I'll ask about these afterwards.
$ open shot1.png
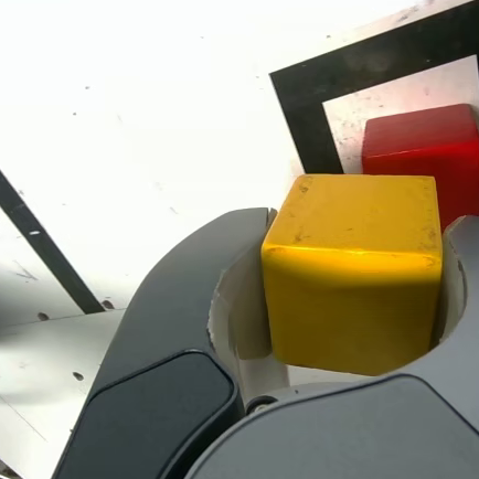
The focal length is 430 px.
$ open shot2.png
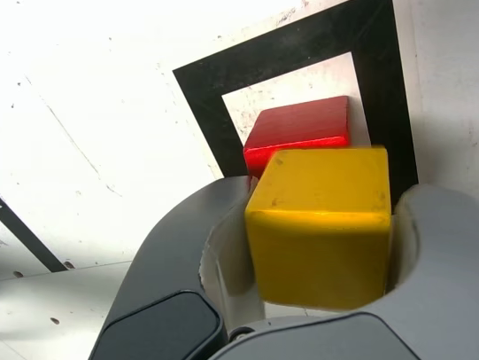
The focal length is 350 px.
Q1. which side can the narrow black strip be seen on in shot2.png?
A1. Left

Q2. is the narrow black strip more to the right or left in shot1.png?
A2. Left

